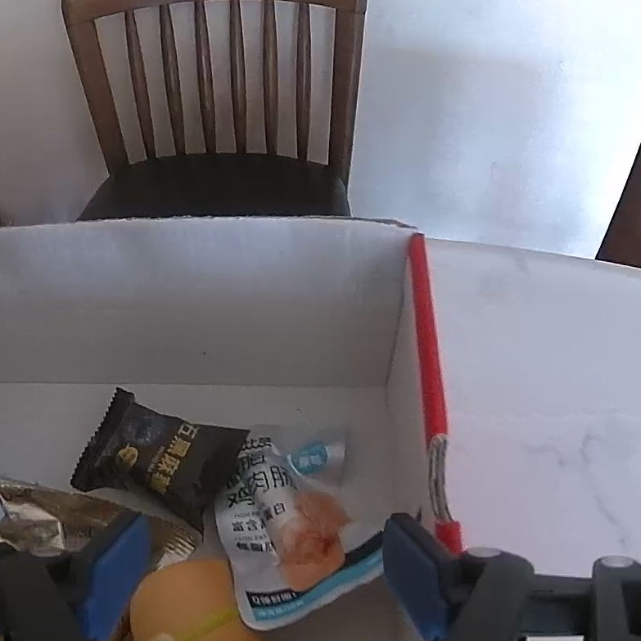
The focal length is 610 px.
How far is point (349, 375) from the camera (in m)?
0.31
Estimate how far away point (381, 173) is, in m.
1.09
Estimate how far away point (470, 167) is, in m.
1.06
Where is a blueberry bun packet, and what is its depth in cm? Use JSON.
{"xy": [173, 461], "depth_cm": 26.6}
